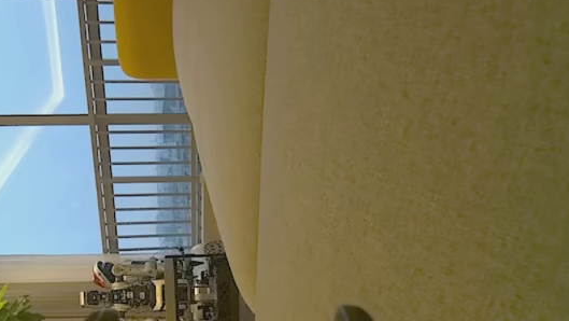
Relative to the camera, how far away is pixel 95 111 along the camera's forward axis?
13.585 feet

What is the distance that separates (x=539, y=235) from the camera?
14.2 centimetres

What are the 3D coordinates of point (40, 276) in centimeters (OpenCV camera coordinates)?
(-208.7, 95.8, 427.0)

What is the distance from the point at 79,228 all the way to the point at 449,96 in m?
4.688

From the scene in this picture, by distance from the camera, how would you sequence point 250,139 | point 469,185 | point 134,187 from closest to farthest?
point 469,185 → point 250,139 → point 134,187

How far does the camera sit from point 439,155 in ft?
0.591

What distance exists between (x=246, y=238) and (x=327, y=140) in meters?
0.524

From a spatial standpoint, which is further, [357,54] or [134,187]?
[134,187]

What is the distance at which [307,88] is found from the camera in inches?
11.67

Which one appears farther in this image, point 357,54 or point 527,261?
point 357,54

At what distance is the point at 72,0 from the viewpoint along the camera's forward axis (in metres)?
3.880

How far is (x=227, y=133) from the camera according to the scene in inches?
32.22

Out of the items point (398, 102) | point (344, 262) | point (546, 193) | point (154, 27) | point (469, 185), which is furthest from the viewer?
point (154, 27)

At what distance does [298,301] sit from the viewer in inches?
12.24

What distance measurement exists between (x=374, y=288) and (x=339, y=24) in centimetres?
11.7

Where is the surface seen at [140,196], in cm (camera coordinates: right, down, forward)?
(-121.7, 29.3, 445.2)

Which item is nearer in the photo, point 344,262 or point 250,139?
point 344,262

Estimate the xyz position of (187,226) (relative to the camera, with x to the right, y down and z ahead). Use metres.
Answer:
(-0.847, 0.571, 4.629)

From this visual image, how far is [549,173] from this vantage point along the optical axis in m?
0.139

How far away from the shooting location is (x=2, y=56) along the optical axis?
3.896 meters

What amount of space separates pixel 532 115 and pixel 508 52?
1.9 cm

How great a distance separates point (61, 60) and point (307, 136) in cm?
412.8

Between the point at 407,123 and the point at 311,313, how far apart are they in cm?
13.6
